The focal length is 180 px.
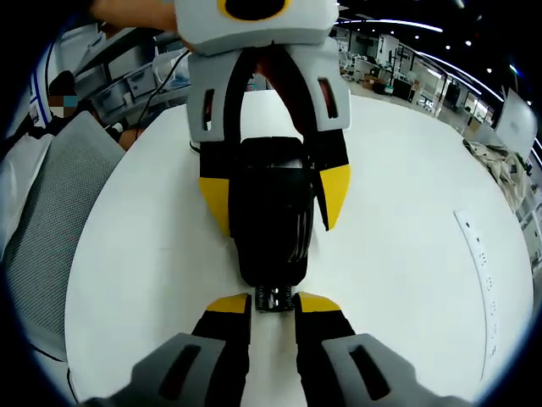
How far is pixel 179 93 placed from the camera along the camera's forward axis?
28.60 inches

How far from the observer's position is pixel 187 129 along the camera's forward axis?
0.297 meters

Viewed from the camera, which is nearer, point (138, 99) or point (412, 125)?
point (412, 125)

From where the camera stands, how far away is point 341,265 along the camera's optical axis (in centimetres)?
13.9

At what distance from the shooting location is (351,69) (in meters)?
3.296

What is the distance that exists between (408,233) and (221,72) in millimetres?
220

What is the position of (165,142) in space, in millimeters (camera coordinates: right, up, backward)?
(-203, 127, -274)

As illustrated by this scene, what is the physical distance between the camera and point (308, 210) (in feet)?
0.278

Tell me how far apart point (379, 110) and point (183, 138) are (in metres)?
0.478

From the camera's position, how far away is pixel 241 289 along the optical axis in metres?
0.129

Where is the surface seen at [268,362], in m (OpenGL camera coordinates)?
(-0.004, -0.110, -0.095)

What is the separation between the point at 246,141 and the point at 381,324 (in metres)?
0.171

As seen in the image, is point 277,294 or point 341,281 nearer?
point 277,294

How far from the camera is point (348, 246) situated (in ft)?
0.491

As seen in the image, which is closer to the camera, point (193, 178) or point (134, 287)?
point (134, 287)

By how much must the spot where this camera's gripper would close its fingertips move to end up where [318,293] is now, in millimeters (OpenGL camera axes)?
(31, -4, -1)

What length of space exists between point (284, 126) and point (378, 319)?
0.293 m

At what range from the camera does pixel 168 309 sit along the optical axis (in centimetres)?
11.5

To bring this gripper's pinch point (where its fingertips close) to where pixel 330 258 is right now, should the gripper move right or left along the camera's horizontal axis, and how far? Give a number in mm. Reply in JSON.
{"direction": "right", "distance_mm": 44}

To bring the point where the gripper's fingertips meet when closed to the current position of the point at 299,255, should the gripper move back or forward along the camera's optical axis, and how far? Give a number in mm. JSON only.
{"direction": "back", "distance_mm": 33}

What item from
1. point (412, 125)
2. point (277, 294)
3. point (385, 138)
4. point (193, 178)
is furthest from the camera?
point (412, 125)

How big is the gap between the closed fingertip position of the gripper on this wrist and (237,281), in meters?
0.034

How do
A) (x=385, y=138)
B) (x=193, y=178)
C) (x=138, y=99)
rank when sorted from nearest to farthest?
(x=193, y=178) < (x=385, y=138) < (x=138, y=99)

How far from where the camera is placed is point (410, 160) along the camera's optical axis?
23.4cm

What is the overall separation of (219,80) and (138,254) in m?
0.176

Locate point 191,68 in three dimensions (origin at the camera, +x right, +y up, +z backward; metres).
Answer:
(-0.053, 0.092, -0.080)

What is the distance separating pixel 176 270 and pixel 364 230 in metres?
0.180
